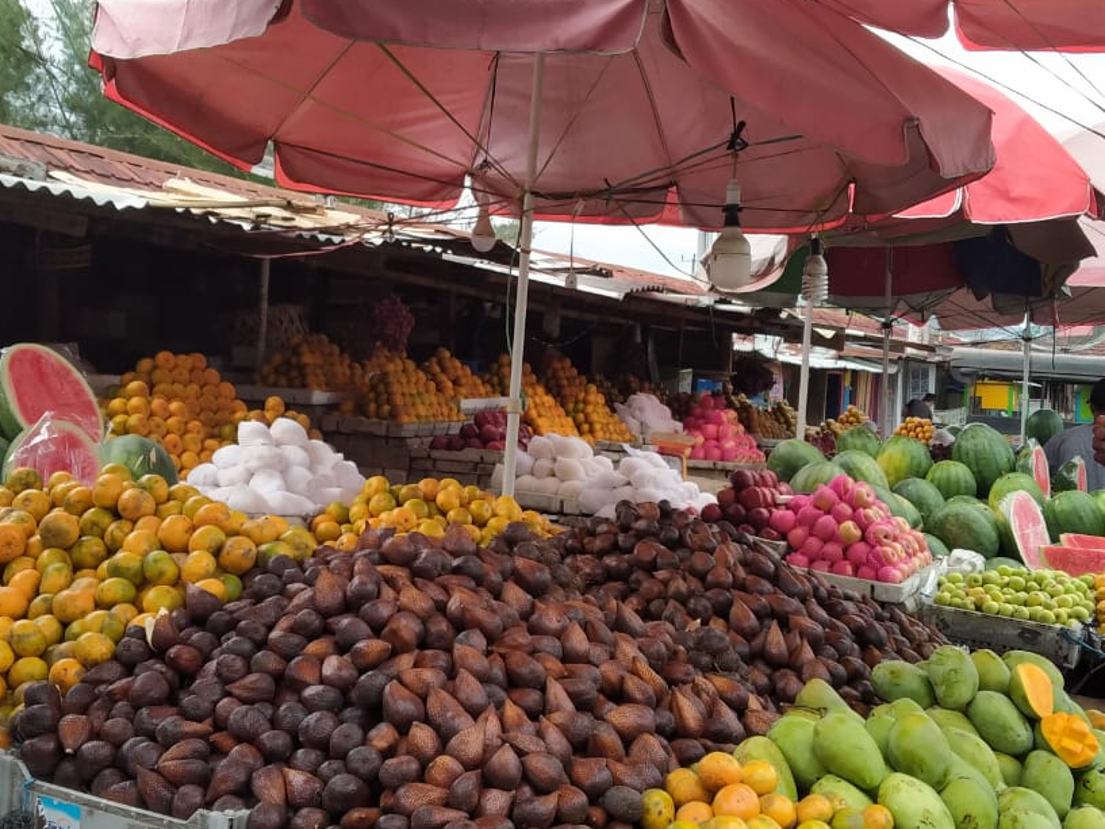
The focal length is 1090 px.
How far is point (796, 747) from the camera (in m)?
2.641
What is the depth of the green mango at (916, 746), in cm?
267.8
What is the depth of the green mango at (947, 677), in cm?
309.2
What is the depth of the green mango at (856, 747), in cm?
260.4
